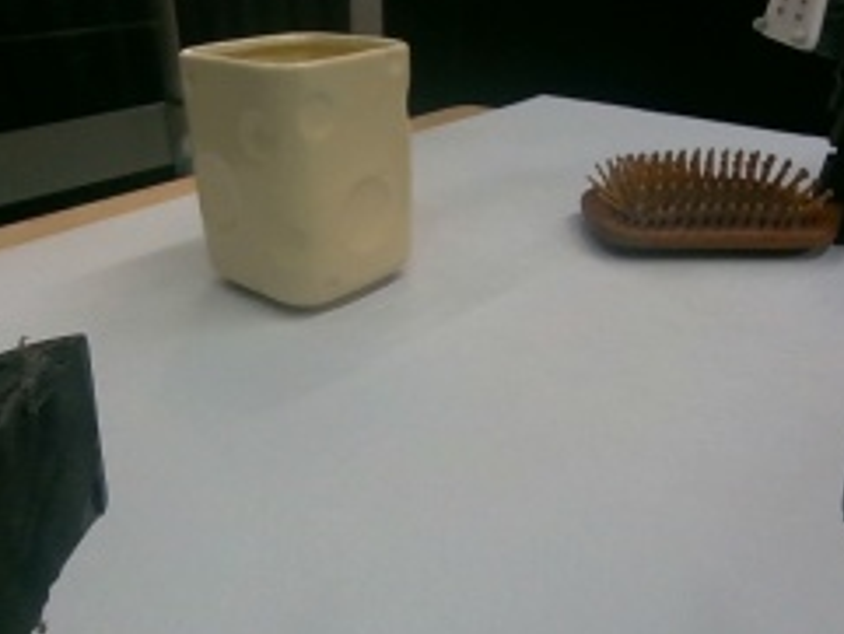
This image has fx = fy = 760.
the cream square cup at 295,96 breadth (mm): 95
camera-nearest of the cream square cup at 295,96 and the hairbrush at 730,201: cream square cup
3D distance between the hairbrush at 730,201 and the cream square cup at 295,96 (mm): 238
